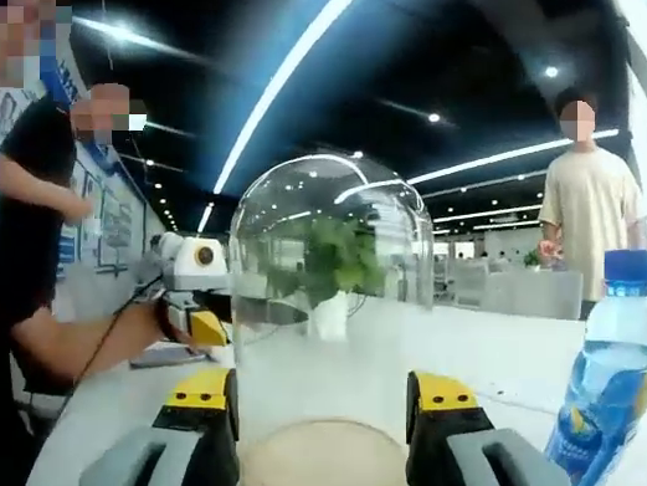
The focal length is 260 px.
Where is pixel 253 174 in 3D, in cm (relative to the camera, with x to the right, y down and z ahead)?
(-129.8, -128.0, 468.4)

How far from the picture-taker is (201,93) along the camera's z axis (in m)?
2.500

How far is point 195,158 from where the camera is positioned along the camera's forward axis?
3919mm

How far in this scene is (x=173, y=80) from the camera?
7.174 ft

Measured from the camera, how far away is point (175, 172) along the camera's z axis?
4.338 meters

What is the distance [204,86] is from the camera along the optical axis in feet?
7.808

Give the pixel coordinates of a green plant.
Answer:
(330, 257)

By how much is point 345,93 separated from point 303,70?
0.595 metres

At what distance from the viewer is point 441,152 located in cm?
360.7

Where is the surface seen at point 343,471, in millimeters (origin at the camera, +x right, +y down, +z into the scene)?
(18, 202, 166)

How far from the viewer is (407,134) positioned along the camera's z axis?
10.904 feet

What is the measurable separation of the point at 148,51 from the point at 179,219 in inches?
183.31

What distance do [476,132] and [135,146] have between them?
206.81 inches

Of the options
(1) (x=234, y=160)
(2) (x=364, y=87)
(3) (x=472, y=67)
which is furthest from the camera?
(1) (x=234, y=160)

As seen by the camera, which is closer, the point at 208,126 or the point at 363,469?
the point at 363,469

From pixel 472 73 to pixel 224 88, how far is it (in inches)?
108.18

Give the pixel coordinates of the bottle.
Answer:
(604,389)

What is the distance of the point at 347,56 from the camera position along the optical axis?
2.119 meters

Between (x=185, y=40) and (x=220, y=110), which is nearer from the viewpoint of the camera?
(x=185, y=40)
